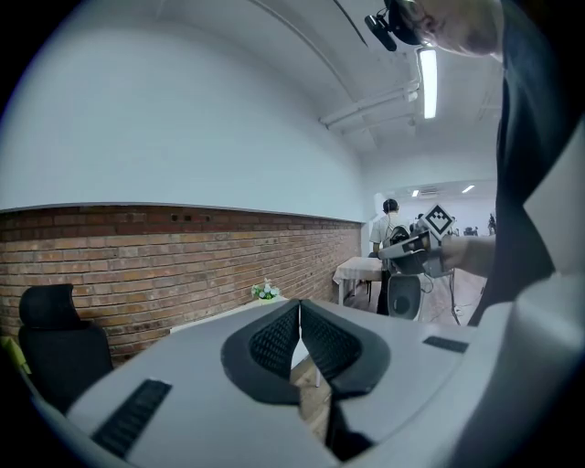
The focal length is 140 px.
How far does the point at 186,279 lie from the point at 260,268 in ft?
1.75

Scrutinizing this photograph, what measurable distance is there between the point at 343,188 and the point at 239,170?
166.0cm

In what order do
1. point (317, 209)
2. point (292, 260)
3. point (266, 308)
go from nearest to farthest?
1. point (266, 308)
2. point (292, 260)
3. point (317, 209)

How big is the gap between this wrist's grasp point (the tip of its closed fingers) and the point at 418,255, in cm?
30.8

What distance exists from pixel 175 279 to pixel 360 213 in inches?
115.09

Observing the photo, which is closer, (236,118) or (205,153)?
(205,153)

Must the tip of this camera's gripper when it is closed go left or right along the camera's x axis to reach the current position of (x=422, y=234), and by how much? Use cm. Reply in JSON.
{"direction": "right", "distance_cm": 27.8}

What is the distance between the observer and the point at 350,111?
1.43m

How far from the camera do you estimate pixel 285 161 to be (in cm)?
109.9

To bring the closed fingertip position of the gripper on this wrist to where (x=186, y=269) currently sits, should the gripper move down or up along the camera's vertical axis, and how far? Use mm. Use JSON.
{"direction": "down", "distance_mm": 158}

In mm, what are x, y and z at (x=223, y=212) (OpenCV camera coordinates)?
(-476, -135, 851)

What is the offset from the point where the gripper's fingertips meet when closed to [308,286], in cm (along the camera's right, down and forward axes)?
(14.5, 55.9, 138.7)

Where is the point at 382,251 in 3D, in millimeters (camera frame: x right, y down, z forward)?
(209, 46, 295)

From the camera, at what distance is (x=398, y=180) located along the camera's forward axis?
2502mm

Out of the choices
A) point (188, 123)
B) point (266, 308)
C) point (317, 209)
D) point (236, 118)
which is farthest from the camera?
point (317, 209)

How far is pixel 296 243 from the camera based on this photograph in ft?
4.52

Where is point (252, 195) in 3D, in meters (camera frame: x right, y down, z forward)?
(-0.277, -0.247, 0.863)

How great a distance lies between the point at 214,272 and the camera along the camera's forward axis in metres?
0.79

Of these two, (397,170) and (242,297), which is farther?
(397,170)

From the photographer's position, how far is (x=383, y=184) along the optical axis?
270.1 cm

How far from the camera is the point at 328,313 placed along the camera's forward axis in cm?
8.3

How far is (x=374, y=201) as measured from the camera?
9.267ft

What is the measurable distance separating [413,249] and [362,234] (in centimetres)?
306.8

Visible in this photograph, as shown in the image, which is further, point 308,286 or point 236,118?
point 308,286

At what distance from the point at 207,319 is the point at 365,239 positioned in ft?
10.49

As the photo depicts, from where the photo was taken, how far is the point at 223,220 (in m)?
0.85

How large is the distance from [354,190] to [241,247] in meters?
2.26
